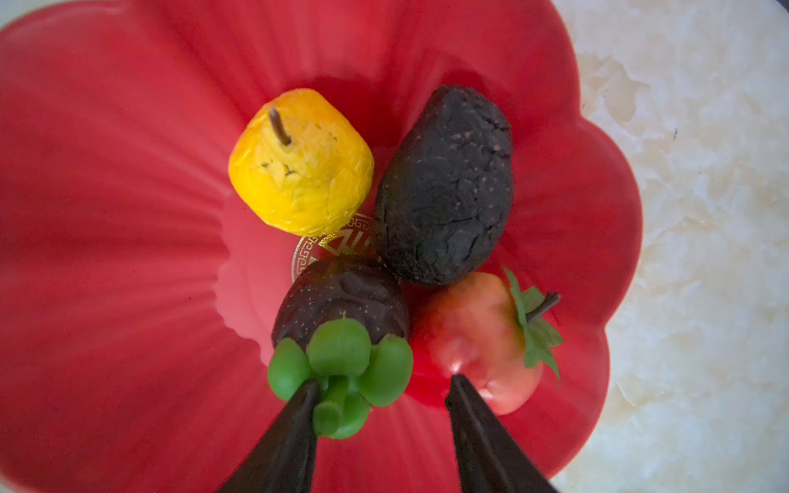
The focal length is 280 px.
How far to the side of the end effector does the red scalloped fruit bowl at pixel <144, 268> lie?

0.101 m to the left

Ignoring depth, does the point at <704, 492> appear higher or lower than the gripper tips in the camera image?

Lower

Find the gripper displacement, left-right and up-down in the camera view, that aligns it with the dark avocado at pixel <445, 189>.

0.021 m to the right / 0.058 m up

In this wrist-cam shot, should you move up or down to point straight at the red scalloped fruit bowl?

Up

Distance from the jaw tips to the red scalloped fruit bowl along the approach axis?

0.034 m

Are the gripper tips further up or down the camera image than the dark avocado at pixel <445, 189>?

Down

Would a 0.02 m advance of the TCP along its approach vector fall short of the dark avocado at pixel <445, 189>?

Yep

